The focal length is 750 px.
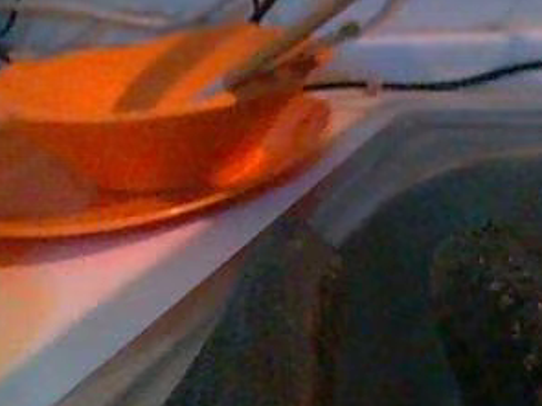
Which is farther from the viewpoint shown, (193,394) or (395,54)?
(395,54)

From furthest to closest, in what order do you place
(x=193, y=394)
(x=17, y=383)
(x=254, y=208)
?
(x=254, y=208) > (x=17, y=383) > (x=193, y=394)

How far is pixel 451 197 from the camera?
0.384 m

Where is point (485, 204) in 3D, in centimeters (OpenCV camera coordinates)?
(11.6, 0.1, 38.9)

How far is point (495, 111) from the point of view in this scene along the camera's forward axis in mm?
430

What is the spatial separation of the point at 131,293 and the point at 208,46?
21.8cm

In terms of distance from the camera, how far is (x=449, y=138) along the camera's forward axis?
0.413m

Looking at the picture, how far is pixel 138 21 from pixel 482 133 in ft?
1.005

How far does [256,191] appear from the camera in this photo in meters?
0.383

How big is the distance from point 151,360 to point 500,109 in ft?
0.901

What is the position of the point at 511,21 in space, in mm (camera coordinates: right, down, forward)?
(158, -120, 472)

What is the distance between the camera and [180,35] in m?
0.481

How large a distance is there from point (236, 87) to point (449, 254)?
0.823 feet

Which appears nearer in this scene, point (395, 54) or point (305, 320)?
point (305, 320)

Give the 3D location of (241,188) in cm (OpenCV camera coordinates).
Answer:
(-1.4, -0.7, 36.5)

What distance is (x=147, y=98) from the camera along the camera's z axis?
469mm

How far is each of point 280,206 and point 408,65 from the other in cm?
19.2

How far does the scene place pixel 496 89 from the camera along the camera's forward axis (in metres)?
0.470

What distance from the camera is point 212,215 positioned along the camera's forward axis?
1.196ft

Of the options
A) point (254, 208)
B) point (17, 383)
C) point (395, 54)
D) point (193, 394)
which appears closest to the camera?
point (193, 394)

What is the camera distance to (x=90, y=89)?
46.0 centimetres
